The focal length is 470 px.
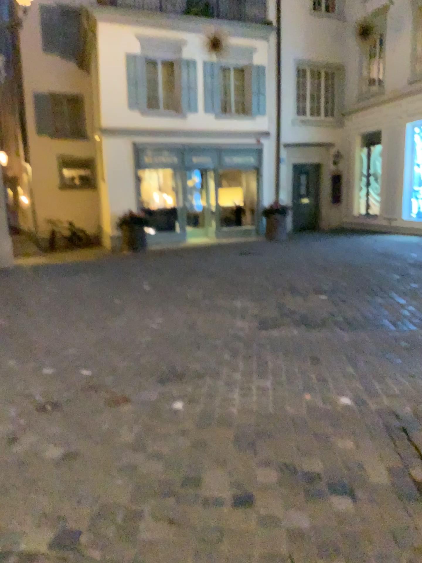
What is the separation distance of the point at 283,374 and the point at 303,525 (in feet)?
4.97

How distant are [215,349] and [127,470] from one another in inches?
69.6

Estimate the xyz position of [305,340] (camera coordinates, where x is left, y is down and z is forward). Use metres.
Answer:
(-0.83, 0.57, 4.08)

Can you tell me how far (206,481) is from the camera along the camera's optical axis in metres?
2.13

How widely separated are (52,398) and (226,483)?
142 cm

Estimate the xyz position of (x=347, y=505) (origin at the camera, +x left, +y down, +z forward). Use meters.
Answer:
(-0.57, 0.95, 1.95)

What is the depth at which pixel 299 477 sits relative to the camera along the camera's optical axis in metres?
2.14

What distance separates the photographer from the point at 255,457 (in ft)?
7.53

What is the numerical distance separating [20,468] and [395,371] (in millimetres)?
2472

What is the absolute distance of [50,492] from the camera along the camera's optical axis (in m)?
2.09

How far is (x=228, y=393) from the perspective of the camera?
119 inches

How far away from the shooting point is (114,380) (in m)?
3.30

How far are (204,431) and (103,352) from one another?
164 centimetres

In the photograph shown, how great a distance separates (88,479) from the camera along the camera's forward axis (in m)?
2.17

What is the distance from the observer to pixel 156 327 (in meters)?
4.64

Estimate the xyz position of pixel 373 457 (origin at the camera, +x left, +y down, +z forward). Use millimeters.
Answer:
(-788, 877, 2271)

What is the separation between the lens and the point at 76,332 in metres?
4.55
